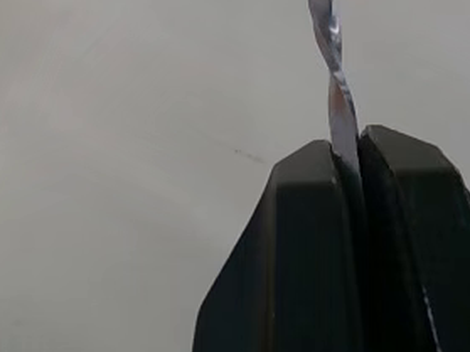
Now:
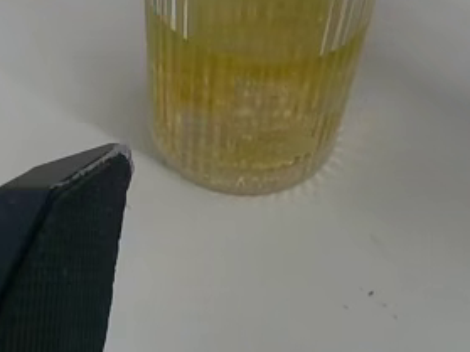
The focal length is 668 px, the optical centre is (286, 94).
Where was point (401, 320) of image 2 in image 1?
out of view
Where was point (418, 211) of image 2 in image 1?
out of view
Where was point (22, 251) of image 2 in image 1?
on the gripper
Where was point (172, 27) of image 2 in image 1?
out of view
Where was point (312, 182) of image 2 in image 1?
out of view
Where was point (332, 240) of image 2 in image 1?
out of view
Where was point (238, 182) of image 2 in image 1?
out of view
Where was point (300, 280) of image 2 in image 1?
out of view
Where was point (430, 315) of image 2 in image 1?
out of view
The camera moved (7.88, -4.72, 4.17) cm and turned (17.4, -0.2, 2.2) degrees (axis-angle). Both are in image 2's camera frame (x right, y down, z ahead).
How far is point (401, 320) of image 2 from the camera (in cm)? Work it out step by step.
Same point in image 1: out of view, so can't triangulate
Depth ≈ 19.3 cm
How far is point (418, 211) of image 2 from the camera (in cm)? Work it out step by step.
Same point in image 1: out of view, so can't triangulate
Depth ≈ 22.2 cm
